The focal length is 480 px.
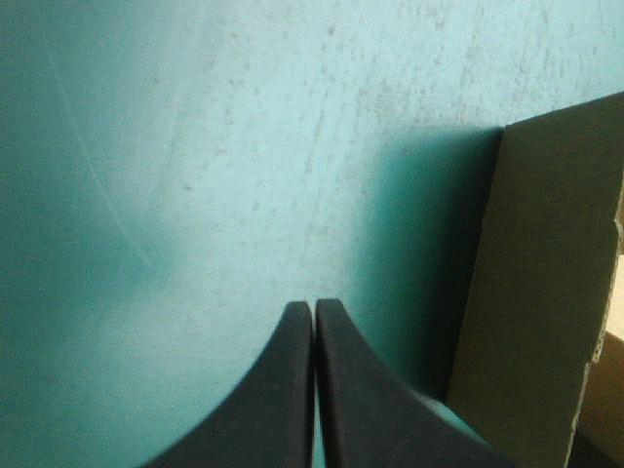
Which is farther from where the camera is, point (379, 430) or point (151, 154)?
point (151, 154)

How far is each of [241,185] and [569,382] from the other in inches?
7.02

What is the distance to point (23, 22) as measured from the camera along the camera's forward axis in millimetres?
203

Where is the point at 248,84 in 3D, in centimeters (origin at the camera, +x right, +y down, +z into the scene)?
(-3.0, -6.4, 24.5)

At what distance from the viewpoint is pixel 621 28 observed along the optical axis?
37.0cm

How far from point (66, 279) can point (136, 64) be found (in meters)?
0.101

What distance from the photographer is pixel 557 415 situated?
8.71 inches

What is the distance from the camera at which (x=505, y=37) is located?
0.319 metres

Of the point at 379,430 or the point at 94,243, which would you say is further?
the point at 94,243

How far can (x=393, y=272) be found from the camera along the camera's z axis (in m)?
0.285

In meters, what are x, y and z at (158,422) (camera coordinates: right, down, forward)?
(-0.070, 0.100, 0.229)

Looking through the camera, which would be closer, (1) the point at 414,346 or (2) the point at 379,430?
(2) the point at 379,430

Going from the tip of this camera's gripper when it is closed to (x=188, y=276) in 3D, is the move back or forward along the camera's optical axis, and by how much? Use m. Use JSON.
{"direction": "forward", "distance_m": 0.114}

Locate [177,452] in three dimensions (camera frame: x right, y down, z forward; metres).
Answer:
(-0.016, 0.031, 0.062)

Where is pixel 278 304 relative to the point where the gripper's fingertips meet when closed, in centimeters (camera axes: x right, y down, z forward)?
(-1.7, 1.8, 13.4)

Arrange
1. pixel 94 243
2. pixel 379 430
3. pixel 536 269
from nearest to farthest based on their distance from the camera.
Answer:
pixel 379 430, pixel 94 243, pixel 536 269

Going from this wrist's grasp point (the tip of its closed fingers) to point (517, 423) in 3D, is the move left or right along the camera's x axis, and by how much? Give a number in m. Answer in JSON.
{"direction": "right", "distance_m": 0.103}

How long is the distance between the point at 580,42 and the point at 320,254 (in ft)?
0.831

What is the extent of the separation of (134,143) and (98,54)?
41 millimetres

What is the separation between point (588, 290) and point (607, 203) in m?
0.041

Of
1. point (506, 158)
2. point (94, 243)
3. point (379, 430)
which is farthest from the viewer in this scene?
point (506, 158)

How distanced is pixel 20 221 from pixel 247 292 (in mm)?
105

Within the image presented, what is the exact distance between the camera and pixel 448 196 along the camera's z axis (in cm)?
30.1

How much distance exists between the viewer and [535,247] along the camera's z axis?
0.862ft

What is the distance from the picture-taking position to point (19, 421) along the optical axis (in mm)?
205

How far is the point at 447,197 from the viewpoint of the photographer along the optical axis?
0.301m

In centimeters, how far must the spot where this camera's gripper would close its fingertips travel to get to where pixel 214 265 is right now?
12.8
